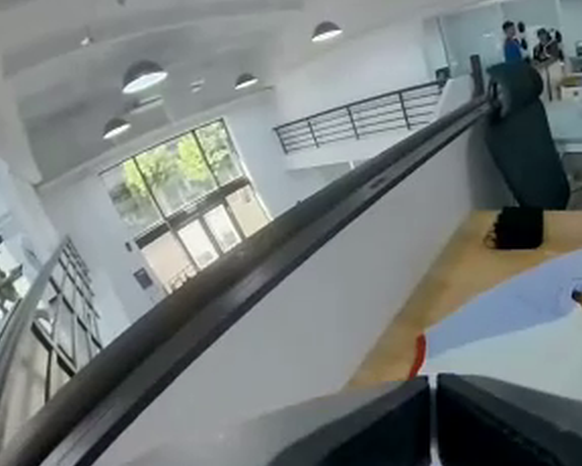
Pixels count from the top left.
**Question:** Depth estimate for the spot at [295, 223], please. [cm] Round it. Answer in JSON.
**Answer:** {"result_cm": 54}

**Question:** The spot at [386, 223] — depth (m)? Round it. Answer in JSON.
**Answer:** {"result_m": 0.56}

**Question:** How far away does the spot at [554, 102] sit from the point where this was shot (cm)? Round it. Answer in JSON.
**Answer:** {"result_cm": 151}

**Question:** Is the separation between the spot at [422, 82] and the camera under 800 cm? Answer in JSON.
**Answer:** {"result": true}

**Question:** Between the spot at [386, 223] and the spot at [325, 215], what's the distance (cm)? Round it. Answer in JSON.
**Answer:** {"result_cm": 13}

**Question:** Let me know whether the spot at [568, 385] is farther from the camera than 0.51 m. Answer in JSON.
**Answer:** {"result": false}

